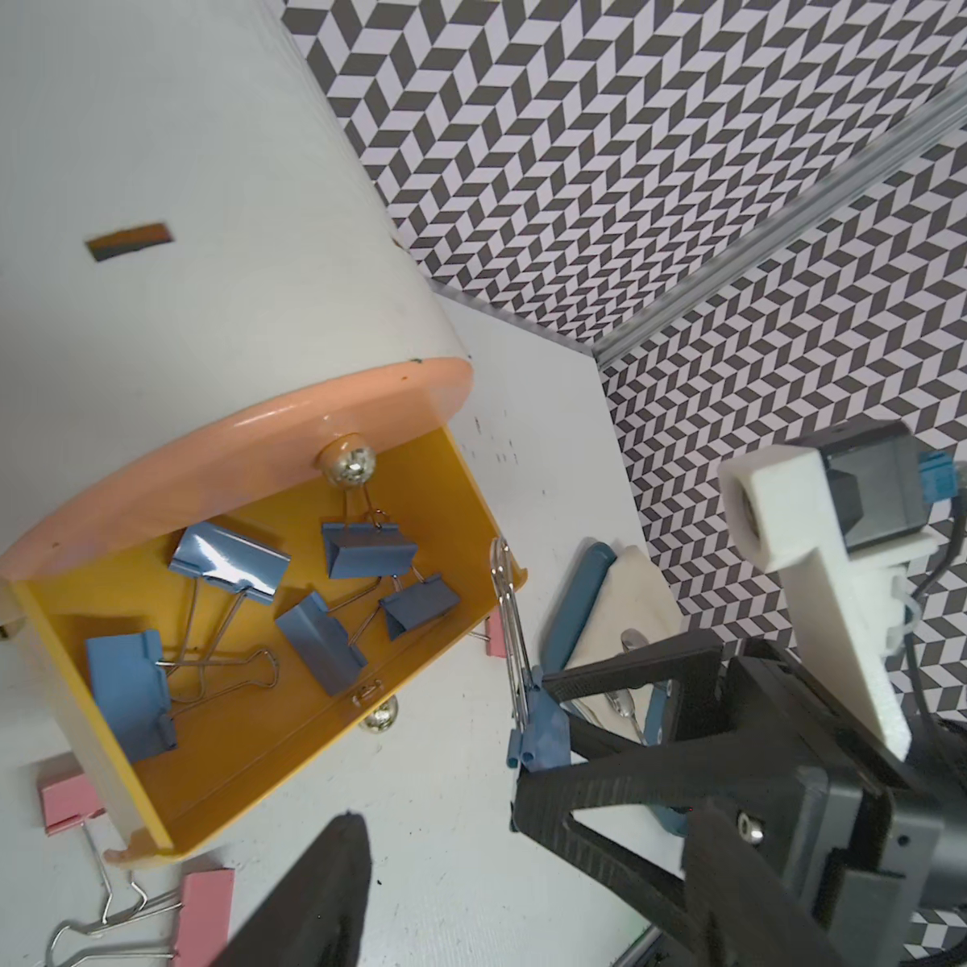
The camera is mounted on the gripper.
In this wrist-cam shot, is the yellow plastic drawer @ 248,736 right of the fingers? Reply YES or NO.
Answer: NO
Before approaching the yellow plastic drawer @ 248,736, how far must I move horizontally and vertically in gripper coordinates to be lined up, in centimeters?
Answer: 12.8 centimeters to the left, then 12.7 centimeters down.
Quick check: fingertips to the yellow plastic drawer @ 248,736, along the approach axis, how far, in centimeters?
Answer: About 13.4 centimeters.
